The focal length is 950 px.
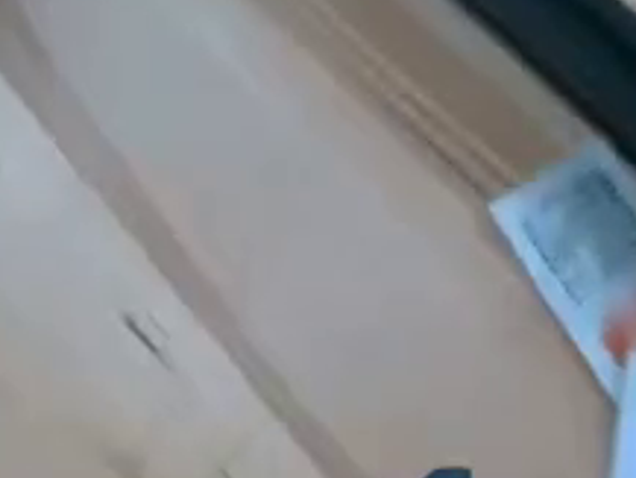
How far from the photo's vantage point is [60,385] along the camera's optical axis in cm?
22.1

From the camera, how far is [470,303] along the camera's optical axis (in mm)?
194

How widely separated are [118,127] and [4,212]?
0.033 metres

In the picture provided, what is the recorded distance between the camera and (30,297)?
0.763ft

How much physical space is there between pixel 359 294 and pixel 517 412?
0.141 ft

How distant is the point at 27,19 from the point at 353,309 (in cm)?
11.9

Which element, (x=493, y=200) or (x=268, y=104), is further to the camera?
(x=268, y=104)

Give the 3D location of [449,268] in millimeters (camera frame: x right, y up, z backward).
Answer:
(28, -6, -198)

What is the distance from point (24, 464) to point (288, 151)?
0.088 m

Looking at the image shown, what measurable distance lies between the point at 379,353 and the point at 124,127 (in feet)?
0.282

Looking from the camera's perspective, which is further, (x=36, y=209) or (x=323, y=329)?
(x=36, y=209)

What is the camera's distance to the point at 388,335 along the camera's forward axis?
0.198 metres

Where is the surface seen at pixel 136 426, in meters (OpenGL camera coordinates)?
(-0.037, -0.040, -0.211)

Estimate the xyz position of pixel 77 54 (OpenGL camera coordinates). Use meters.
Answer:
(-0.055, 0.044, -0.254)

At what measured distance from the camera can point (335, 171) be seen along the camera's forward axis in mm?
217

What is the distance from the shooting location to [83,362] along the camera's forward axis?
221mm

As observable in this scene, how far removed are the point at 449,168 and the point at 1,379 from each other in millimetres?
109

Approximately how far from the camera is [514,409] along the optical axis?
0.598ft

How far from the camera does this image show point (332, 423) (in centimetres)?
19.5

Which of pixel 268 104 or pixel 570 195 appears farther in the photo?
pixel 268 104

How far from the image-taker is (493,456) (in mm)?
180
